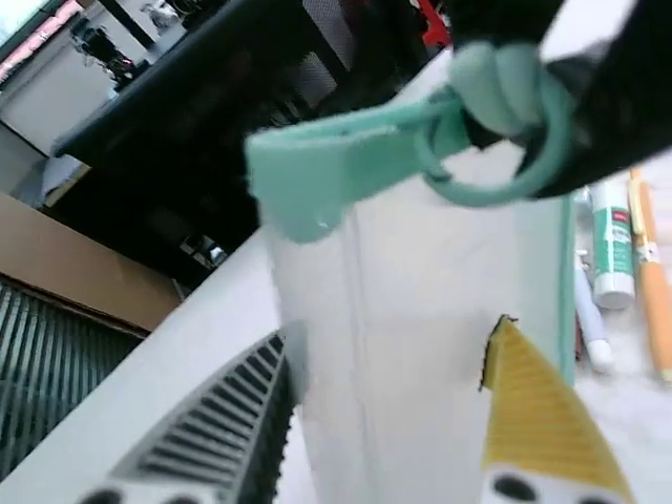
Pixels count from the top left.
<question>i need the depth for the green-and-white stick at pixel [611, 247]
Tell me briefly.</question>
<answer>Close to 28.1 cm.</answer>
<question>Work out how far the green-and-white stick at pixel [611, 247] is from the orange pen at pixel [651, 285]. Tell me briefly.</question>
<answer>I'd say 3.2 cm.</answer>
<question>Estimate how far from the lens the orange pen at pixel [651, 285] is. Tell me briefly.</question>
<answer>About 25.8 cm.</answer>
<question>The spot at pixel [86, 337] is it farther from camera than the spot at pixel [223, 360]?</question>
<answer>Yes</answer>
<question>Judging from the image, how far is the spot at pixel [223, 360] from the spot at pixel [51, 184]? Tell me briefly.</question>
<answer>Roughly 139.2 cm.</answer>
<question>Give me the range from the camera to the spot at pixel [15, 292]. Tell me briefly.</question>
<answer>Approximately 106.1 cm.</answer>
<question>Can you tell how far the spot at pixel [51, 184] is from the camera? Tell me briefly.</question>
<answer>It's 153.7 cm away.</answer>
